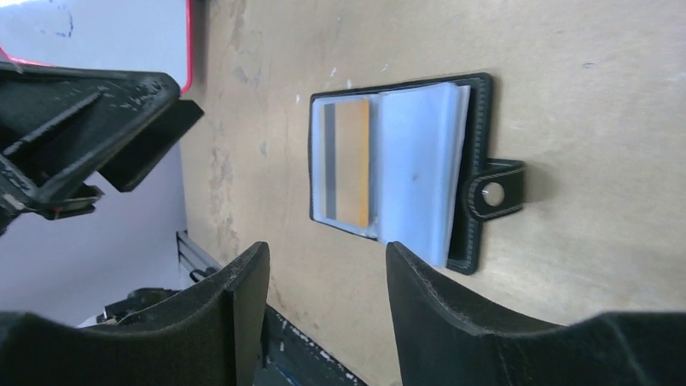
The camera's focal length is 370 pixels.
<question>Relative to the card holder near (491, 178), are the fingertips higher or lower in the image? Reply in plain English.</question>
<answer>The fingertips are lower in the image.</answer>
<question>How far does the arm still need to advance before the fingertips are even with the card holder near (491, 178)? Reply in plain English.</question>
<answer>I'd say 0.023 m.</answer>
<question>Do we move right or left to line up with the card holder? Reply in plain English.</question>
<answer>Confirmed: right.</answer>
